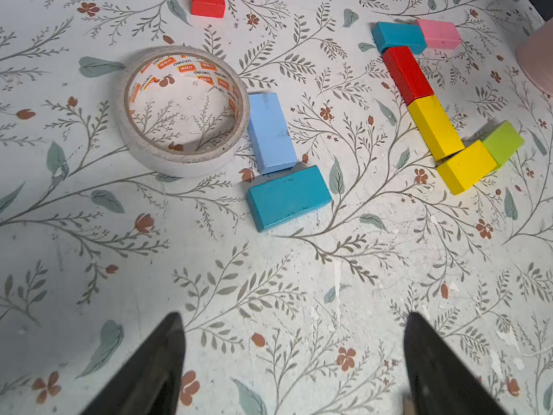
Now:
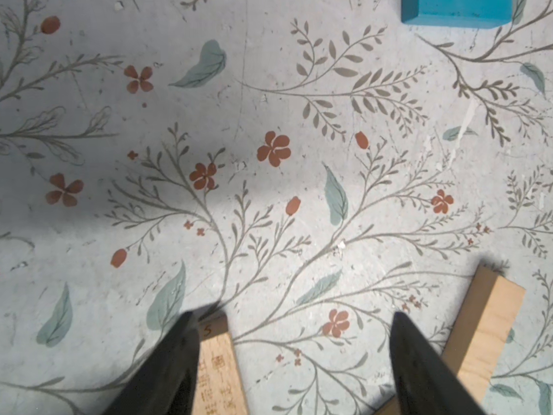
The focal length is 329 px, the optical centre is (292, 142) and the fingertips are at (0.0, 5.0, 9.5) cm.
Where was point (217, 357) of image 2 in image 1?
out of view
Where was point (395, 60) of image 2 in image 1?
[264, 261]
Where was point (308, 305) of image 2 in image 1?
out of view
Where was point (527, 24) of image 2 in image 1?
[350, 189]
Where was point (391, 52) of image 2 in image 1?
[259, 257]
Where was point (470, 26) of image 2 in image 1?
[309, 212]
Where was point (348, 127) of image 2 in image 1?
[244, 335]
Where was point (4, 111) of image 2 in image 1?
out of view
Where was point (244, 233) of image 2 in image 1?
out of view
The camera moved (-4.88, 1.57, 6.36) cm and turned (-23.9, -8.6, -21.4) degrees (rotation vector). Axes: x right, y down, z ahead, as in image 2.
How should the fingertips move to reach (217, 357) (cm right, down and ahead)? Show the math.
In image 1: out of view, so can't triangulate
Estimated depth ≈ 14.6 cm
Right of the camera ≈ -3.3 cm
Down from the camera ≈ 8.9 cm
Offset = (right, down, depth) − fingertips = (-3.3, 8.9, 14.6) − (0.0, 5.0, 9.5) = (-3.3, 3.9, 5.1) cm
Would the fingertips close on that exact spot? no
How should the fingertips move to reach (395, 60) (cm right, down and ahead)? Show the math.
In image 1: (264, 261)
Lens distortion: small
With the camera's turn undone = (264, 261) rotated by (23.9, 8.6, 21.4) degrees = (299, 113)
Shift in x = 299 − 395 = -96 px
Pixels from centre = 299 − 292 = 7 px
Depth = (focal length × move right − pixels from centre × move ahead) ÷ shift = (329 × (-4.88) − 7 × 6.36) ÷ (-96) = (-1605.52 − 44.52) ÷ (-96) = -1650.04 ÷ (-96) = 17.2 cm
Right of the camera ≈ 5.4 cm
Down from the camera ≈ -4.0 cm
Offset = (right, down, depth) − fingertips = (5.4, -4.0, 17.2) − (0.0, 5.0, 9.5) = (5.4, -9.0, 7.7) cm
Would the fingertips close on that exact spot? no
